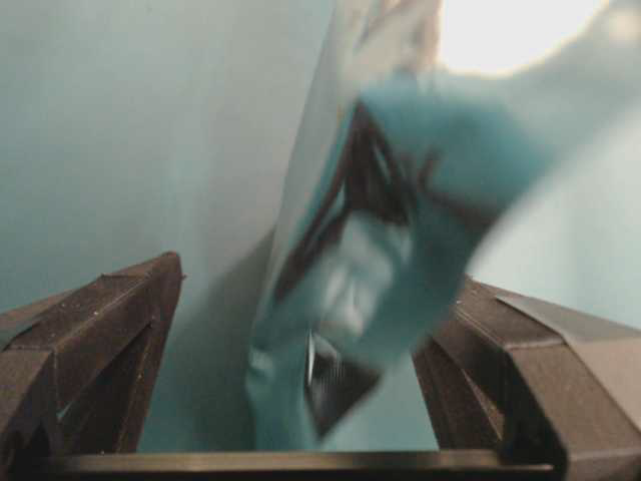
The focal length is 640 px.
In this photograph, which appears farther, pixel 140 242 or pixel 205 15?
pixel 205 15

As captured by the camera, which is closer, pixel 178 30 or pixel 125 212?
pixel 125 212

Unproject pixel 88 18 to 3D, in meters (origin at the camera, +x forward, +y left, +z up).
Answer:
(0.217, 0.075, 0.075)

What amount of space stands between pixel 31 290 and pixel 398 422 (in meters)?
0.099

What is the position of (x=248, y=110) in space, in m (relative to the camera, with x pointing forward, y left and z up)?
(0.208, 0.020, 0.041)

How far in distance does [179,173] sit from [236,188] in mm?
17

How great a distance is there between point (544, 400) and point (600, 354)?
14 mm

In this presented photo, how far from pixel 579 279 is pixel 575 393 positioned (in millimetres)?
134

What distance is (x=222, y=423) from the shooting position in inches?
6.00

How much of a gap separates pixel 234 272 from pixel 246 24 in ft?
0.341

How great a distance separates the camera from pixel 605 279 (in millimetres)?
200

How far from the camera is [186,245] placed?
0.578 feet

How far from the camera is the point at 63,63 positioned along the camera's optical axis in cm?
20.3

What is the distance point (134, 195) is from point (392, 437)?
0.316ft

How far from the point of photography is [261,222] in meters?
0.185

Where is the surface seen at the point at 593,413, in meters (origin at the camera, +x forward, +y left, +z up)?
(0.071, -0.032, -0.020)

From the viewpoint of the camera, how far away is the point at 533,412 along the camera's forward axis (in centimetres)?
7.5

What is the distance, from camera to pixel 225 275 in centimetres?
17.3

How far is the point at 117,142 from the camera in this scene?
0.624 feet

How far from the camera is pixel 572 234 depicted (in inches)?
8.15

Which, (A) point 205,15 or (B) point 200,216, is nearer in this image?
(B) point 200,216
